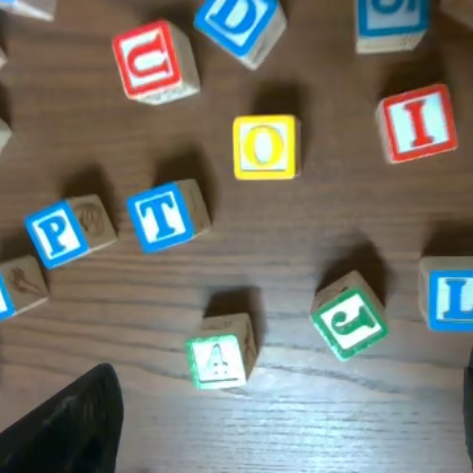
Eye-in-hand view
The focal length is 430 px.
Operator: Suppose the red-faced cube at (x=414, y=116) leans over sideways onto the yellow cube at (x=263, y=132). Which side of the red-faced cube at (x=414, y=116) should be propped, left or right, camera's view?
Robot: left
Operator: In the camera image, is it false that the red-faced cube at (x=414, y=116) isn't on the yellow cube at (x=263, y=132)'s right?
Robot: yes
